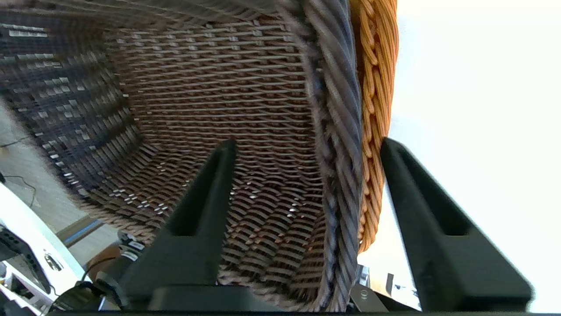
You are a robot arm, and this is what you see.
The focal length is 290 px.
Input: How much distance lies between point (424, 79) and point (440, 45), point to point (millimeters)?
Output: approximately 29 mm
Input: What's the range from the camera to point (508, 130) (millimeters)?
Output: approximately 227 mm
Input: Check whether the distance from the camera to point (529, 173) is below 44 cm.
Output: yes
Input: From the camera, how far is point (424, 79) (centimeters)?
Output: approximately 23.3 cm
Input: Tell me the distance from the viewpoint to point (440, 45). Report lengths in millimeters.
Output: approximately 217 mm
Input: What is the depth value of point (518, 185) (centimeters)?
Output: approximately 24.2 cm
